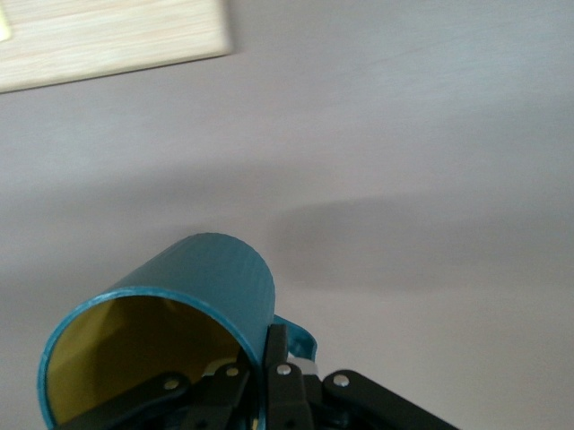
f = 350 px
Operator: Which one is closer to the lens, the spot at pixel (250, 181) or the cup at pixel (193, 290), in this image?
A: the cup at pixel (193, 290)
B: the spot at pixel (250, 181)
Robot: A
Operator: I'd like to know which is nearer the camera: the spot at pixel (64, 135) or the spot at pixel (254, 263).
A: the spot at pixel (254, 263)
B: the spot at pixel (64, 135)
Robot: A
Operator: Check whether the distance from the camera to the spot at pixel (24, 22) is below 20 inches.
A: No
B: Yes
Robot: B
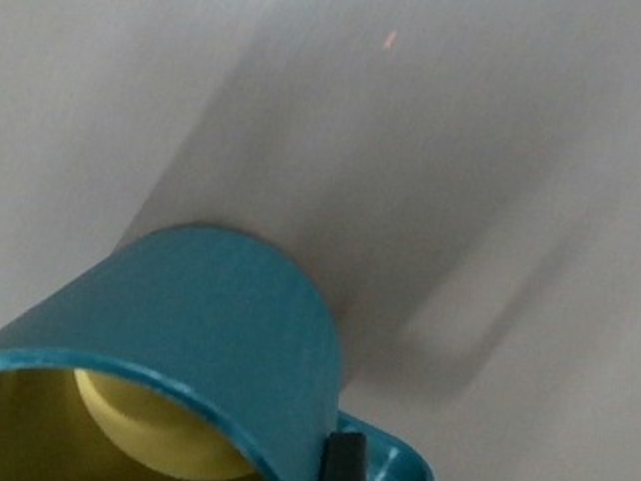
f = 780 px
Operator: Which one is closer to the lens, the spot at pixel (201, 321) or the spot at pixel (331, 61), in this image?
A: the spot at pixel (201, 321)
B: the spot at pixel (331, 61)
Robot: A
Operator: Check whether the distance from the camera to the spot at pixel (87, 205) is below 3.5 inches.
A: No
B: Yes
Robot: A
